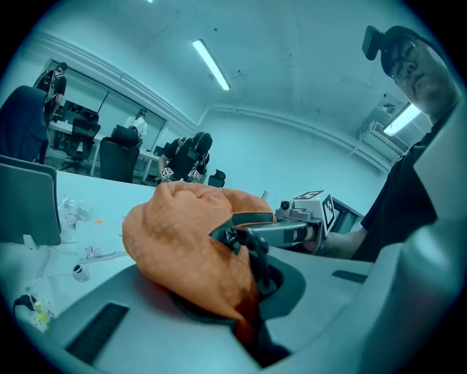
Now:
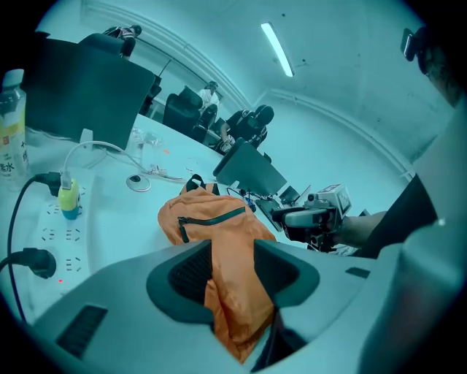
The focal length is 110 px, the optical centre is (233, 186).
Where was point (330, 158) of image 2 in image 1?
[279, 158]
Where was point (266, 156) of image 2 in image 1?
[219, 174]
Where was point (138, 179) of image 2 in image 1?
[79, 268]
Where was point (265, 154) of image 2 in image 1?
[217, 171]
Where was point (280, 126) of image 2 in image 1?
[226, 139]
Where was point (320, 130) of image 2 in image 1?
[264, 135]
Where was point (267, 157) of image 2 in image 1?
[220, 174]
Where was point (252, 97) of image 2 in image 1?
[195, 116]
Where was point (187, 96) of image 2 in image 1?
[121, 135]
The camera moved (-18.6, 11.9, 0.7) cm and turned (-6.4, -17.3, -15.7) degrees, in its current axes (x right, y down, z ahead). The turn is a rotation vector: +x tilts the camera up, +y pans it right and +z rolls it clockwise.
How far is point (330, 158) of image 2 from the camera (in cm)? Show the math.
Match in image 1: (279, 158)
Lens distortion: too large to triangulate
Depth by eye ≈ 173.6 cm
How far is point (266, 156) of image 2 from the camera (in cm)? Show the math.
Match in image 1: (219, 174)
Lens distortion: small
Without the rotation = (219, 174) rotated by (6.4, 17.3, 15.7) degrees = (258, 162)
Disparity in x = 258 − 266 = -8 px, too small to triangulate
Depth by eye ≈ 217.7 cm
